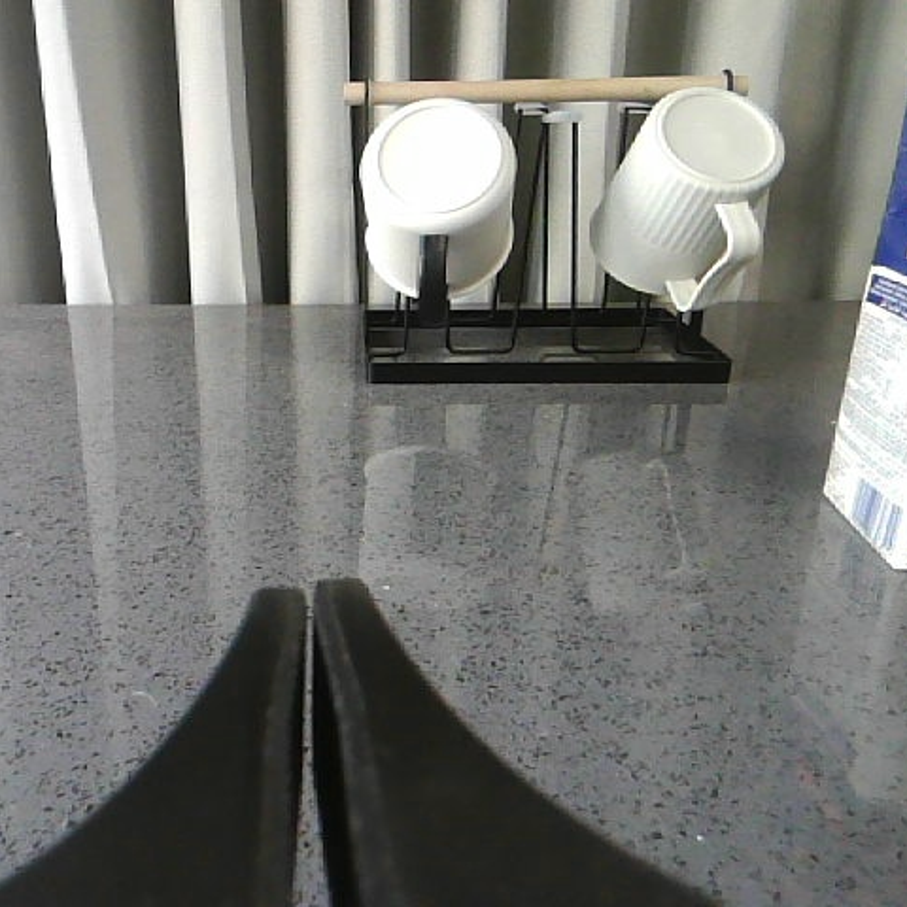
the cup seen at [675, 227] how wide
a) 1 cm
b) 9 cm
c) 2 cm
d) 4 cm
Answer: b
